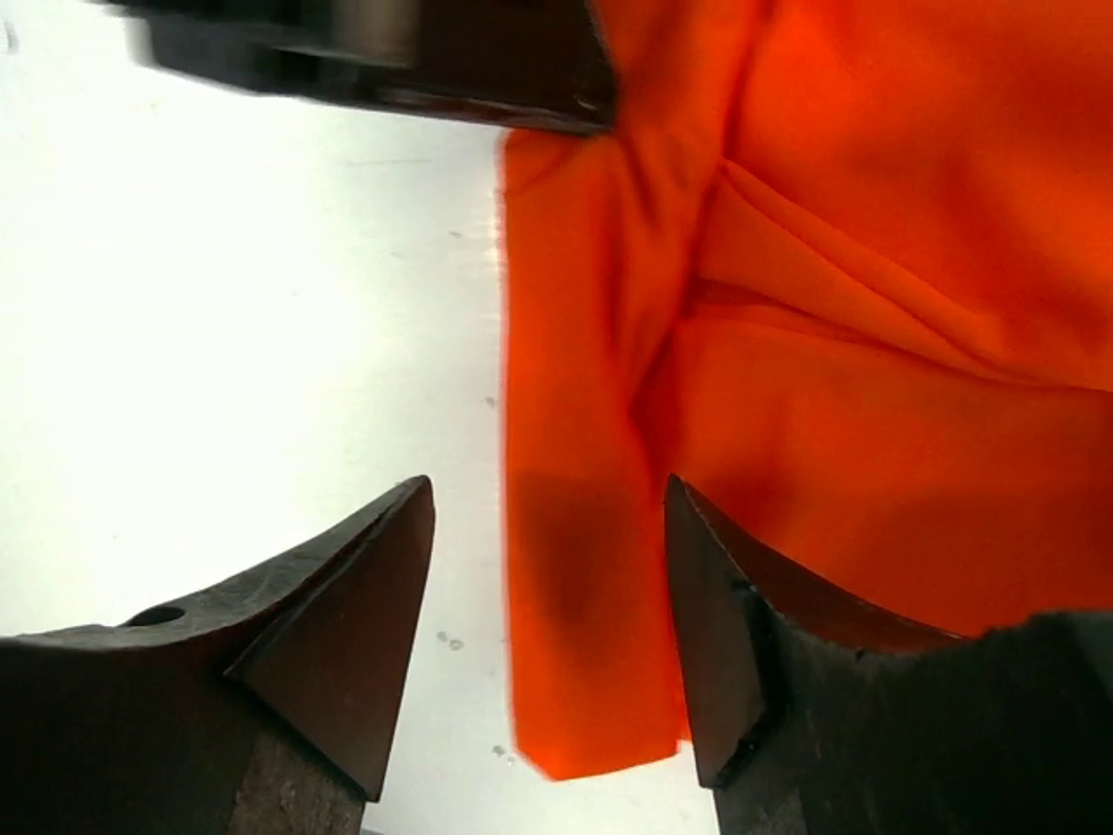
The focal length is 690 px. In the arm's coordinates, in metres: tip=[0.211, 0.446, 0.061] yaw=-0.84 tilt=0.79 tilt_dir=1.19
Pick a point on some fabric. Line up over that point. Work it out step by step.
Fabric: pixel (813, 294)
Going straight down, the gripper lands at: (561, 489)
Gap right in the picture ≈ 0.049 m
Gap up in the picture ≈ 0.044 m
Picture right, in the arm's axes = (cos(yaw), sin(yaw)) = (cos(-0.84), sin(-0.84)) = (0.667, -0.745)
Picture up, in the arm's axes = (-sin(yaw), cos(yaw)) = (0.745, 0.667)
Move = gap right × picture right + gap up × picture up = 0.049 × (0.667, -0.745) + 0.044 × (0.745, 0.667) = (0.065, -0.007) m
Goal = tip + move = (0.211, 0.446) + (0.065, -0.007) = (0.276, 0.439) m
Distance to move = √(0.065² + (-0.007)²) = 0.065 m
Lined up already (within 0.02 m)? 0.065 ≥ 0.02, so no
